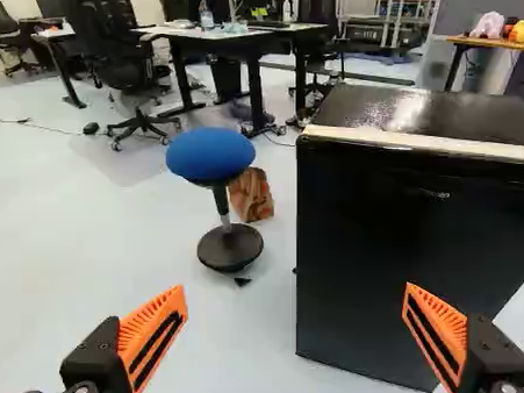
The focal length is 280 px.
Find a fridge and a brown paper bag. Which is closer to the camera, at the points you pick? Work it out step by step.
Fridge: at (408, 250), depth ≈ 55.2 cm
Brown paper bag: at (251, 193), depth ≈ 143.1 cm
Comparison: 55.2 < 143.1
Closer: fridge
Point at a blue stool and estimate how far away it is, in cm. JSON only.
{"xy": [212, 157], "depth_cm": 89.4}
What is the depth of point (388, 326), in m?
0.725
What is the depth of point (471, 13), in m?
2.459
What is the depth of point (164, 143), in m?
2.447
